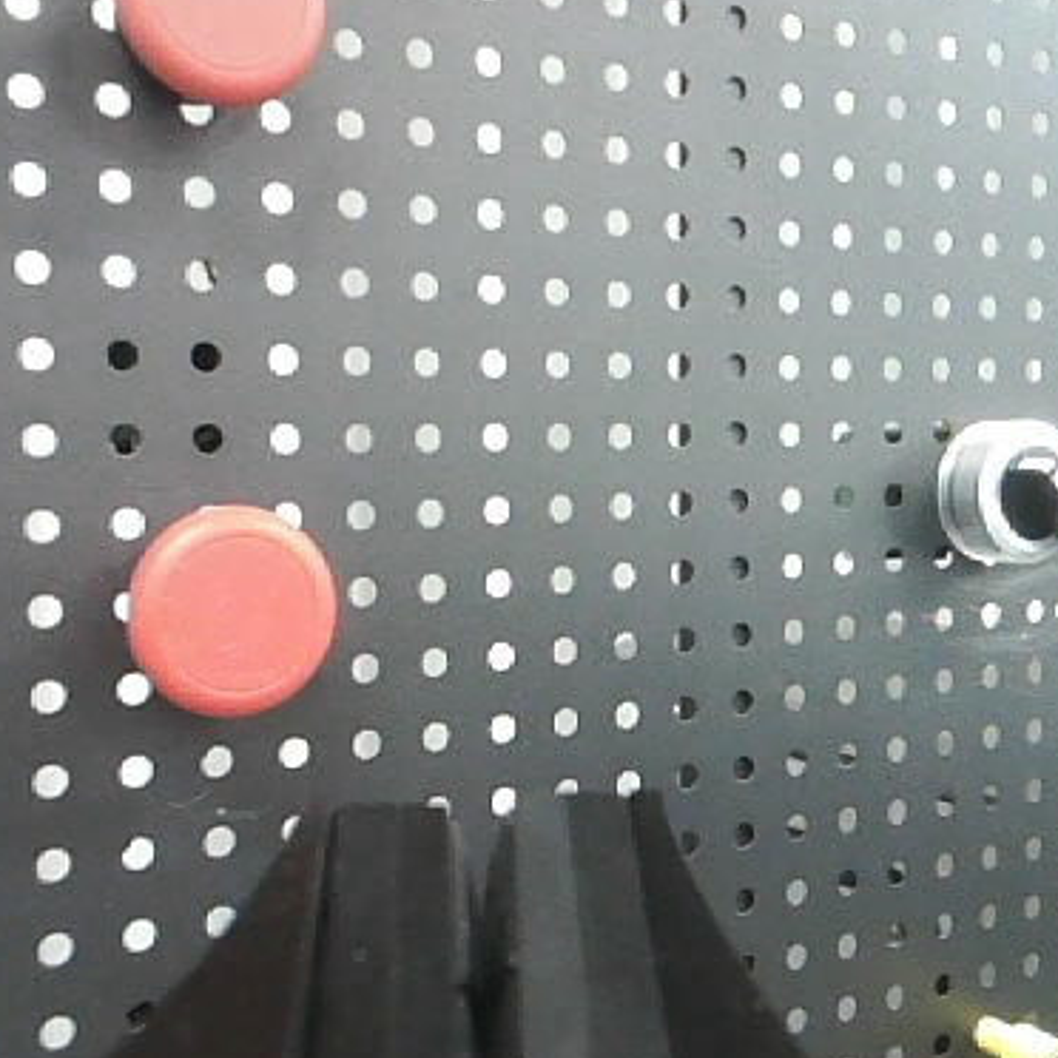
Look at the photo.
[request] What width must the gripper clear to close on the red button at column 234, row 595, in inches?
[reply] About 1.5 in.
